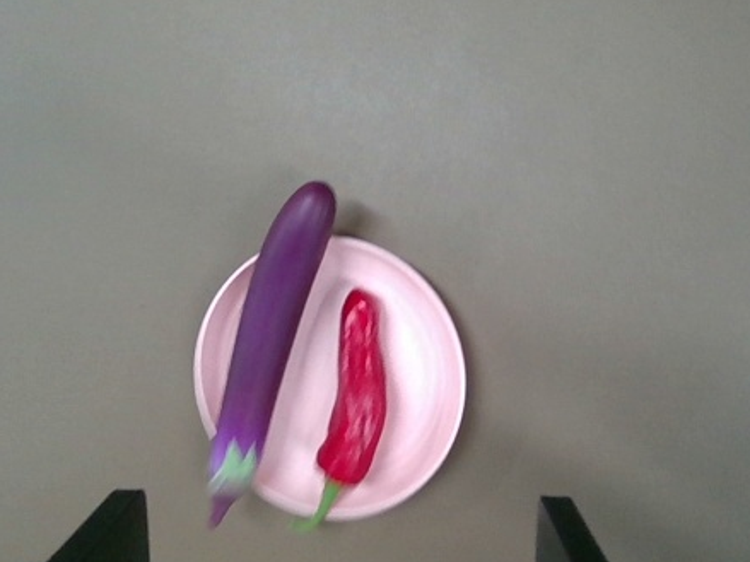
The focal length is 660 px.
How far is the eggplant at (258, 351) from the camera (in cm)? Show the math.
True size: about 3.6 cm
Edge pixels: (233, 344), (285, 360)
Apparent size = sqrt((285 - 233)^2 + (360 - 344)^2) = 54 px
Distance from the camera = focal length * true size / apparent size = 660 * 3.6 / 54 = 44.0 cm
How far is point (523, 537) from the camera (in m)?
0.46
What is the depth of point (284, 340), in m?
0.43
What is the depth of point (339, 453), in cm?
44.5
